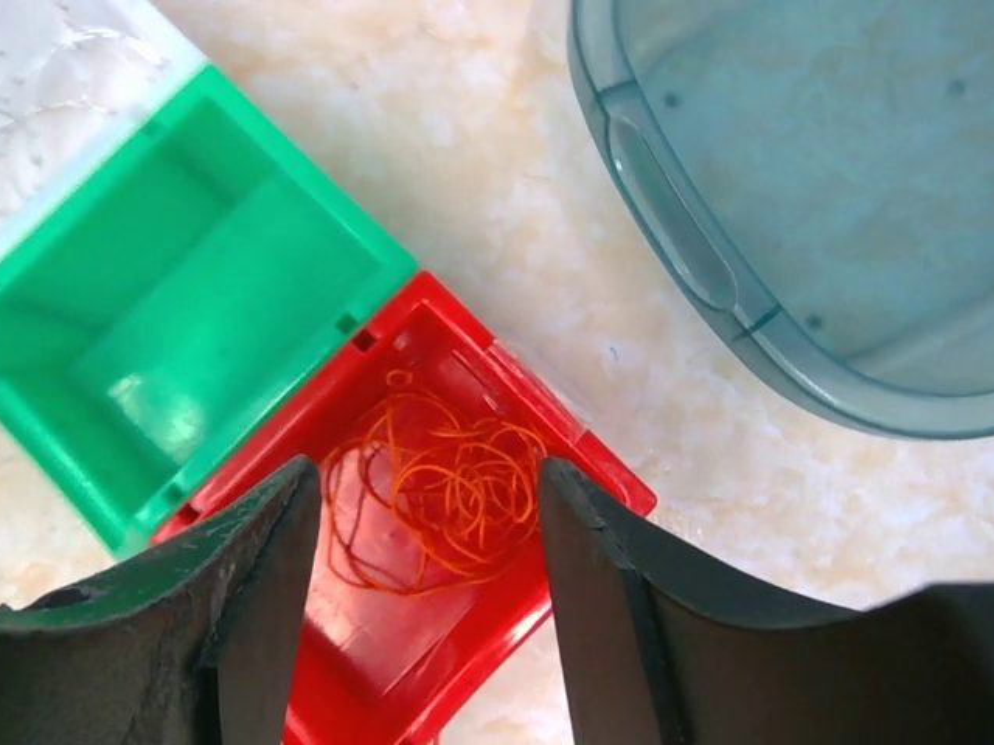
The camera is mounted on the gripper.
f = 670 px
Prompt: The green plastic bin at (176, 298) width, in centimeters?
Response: 11.8

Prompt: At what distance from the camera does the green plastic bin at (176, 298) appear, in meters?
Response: 0.332

